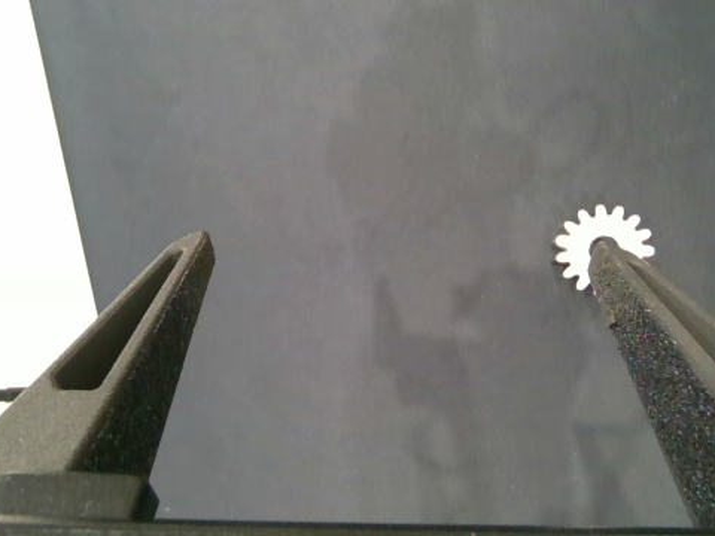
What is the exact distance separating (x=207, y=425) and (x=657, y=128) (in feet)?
1.206

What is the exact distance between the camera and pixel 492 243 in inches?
12.27

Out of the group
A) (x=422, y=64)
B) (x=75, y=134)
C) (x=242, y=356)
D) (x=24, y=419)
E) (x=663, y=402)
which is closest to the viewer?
(x=24, y=419)

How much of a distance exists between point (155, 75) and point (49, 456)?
0.377 meters

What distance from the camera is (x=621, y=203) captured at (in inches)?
11.45

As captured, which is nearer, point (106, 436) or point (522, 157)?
point (106, 436)

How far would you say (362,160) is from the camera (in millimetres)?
334

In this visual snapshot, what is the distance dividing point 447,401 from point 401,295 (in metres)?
0.077

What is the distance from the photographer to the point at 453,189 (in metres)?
0.318

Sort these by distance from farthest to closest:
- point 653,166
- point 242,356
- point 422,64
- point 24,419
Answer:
point 242,356
point 422,64
point 653,166
point 24,419

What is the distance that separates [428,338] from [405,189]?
0.333ft

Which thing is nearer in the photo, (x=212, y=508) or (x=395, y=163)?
(x=395, y=163)

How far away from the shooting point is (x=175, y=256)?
110 millimetres

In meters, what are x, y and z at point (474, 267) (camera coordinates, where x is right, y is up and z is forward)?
(0.076, 0.000, 0.315)

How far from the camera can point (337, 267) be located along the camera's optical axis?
341mm

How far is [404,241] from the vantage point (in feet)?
1.075

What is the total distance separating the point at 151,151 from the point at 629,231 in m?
0.340

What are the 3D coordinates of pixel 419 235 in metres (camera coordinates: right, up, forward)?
(0.042, 0.021, 0.325)

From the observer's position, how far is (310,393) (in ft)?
1.138

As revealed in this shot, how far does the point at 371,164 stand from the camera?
33.3 cm

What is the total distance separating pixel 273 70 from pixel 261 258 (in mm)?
137

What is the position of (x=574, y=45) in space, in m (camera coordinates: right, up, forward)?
(0.135, 0.139, 0.297)

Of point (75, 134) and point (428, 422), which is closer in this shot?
point (428, 422)
